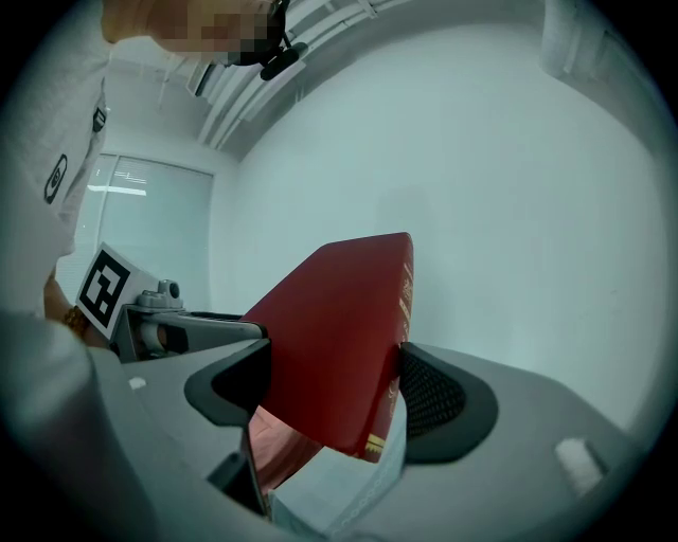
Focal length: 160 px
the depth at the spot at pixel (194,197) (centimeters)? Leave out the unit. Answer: 124.4
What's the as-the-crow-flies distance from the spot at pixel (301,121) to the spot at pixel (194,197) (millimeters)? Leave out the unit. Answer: 1285
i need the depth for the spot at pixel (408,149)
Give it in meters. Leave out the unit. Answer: 0.549
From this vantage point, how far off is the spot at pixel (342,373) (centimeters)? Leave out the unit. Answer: 7.9
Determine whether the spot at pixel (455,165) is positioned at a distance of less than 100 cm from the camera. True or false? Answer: True
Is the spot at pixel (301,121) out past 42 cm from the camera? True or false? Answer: True
